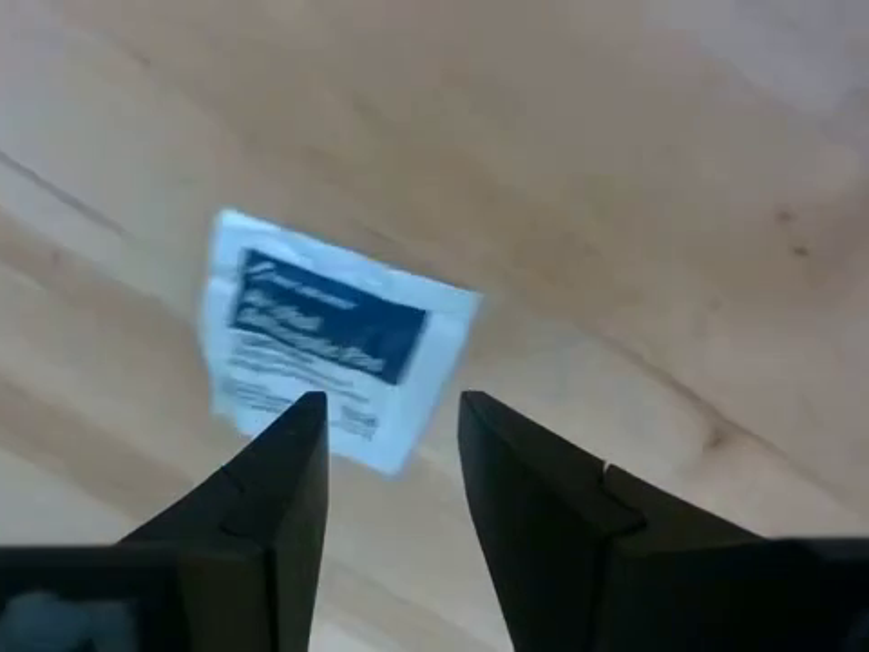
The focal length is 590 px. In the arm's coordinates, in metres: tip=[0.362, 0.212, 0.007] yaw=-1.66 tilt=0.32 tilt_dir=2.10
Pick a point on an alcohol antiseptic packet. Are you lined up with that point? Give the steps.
Alcohol antiseptic packet: pixel (326, 323)
Going straight down, the gripper lands at: (424, 373)
Offset right in the picture ≈ -0.021 m
Offset up in the picture ≈ 0.010 m
Picture right, in the arm's axes = (cos(yaw), sin(yaw)) = (cos(-1.66), sin(-1.66)) = (-0.089, -0.996)
Picture up, in the arm's axes = (-sin(yaw), cos(yaw)) = (0.996, -0.089)
Move = offset right * picture right + offset up * picture up = -0.021 * (-0.089, -0.996) + 0.010 * (0.996, -0.089) = (0.012, 0.020) m
Goal = tip + move = (0.362, 0.212) + (0.012, 0.020) = (0.374, 0.232) m
Length of the move = sqrt(0.012^2 + 0.020^2) = 0.023 m
Lined up (within 0.02 m)? 0.023 >= 0.02, so no
